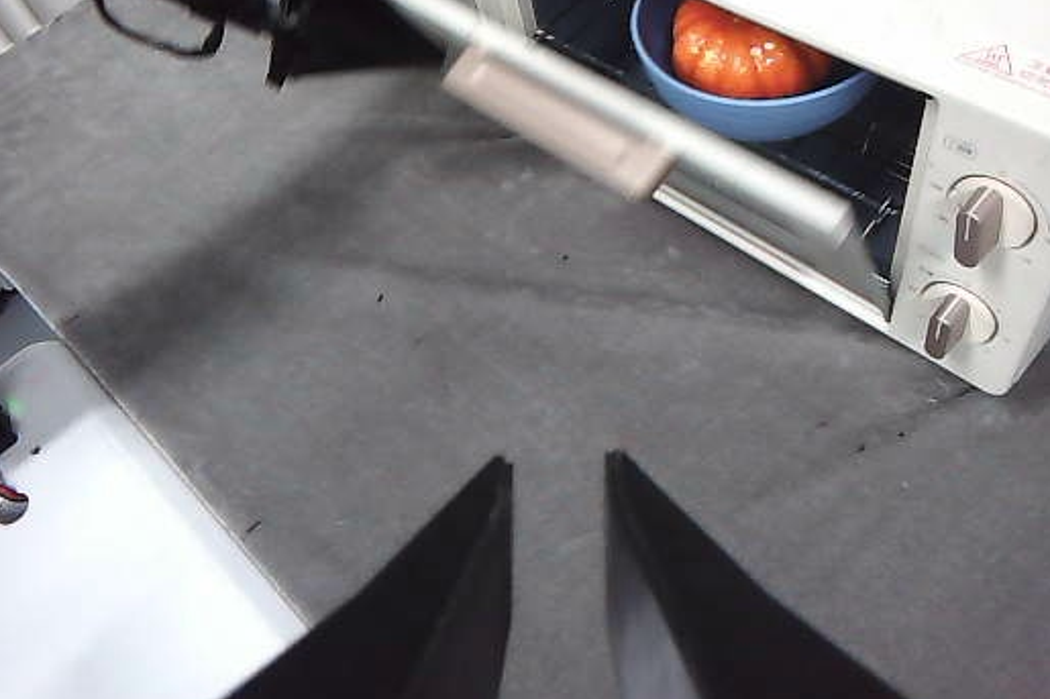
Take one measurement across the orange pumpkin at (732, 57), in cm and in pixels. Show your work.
True size ~ 7.5 cm
Edge pixels: (674, 33), (811, 90)
Size in the image = sqrt((811 - 674)**2 + (90 - 33)**2) = 148 px
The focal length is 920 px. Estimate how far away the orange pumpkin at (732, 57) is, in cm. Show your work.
Distance from the camera = focal length * true size / size in the image = 920 * 7.5 / 148 = 46.6 cm
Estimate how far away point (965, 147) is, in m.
0.363
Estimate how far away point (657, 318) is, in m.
0.551
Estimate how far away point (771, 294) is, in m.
0.548
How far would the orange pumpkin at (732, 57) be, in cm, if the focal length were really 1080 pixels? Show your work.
Distance from the camera = focal length * true size / size in the image = 1080 * 7.5 / 148 = 54.7 cm
